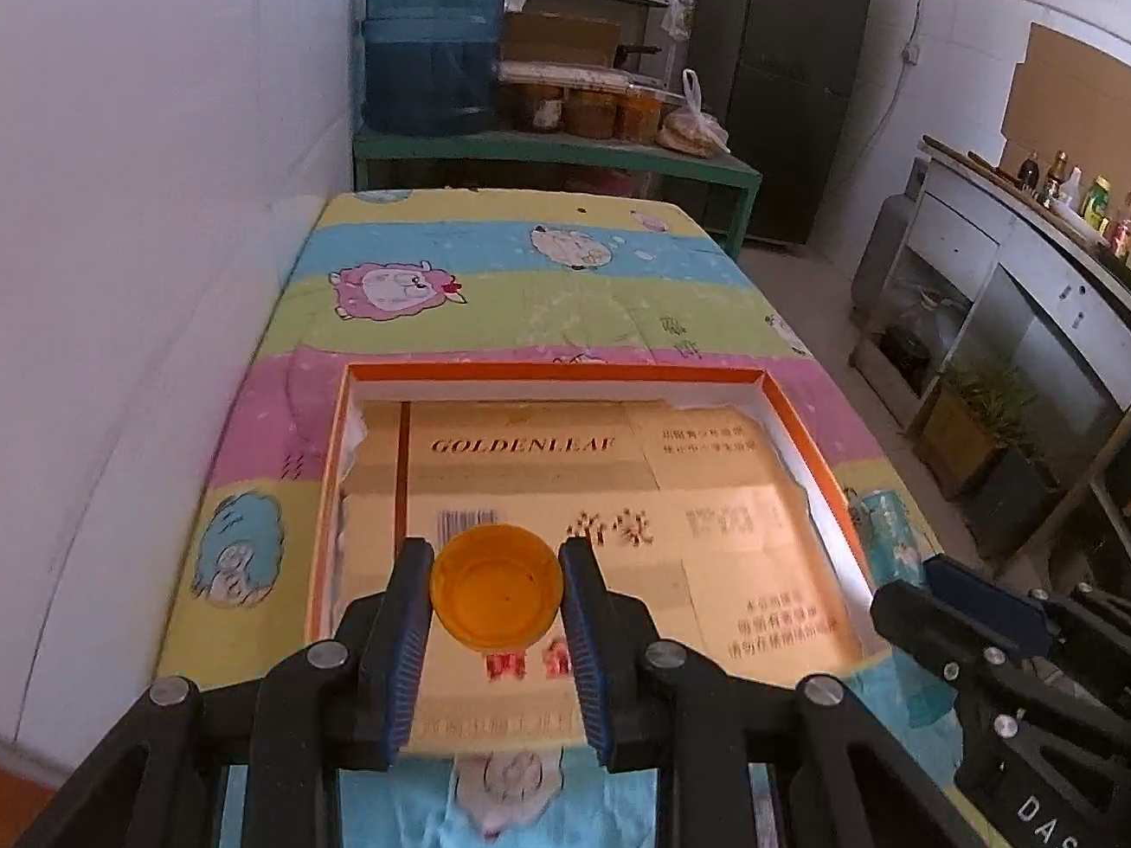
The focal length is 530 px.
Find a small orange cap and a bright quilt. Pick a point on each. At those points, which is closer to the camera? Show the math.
Small orange cap: at (495, 586), depth: about 11.7 cm
Bright quilt: at (488, 295), depth: about 46.6 cm
Comparison: 11.7 < 46.6
Closer: small orange cap
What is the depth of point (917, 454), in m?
1.101
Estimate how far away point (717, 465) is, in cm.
32.5
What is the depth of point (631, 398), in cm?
36.6
